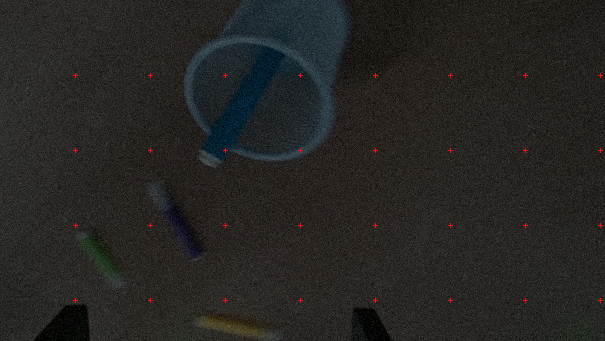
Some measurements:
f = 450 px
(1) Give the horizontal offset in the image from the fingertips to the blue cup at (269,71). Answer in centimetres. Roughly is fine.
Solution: Right 2 cm.
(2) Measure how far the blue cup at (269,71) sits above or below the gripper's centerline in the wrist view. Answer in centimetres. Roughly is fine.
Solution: Up 10 cm.
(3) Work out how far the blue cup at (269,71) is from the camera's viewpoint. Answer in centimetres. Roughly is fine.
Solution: Around 29 cm.
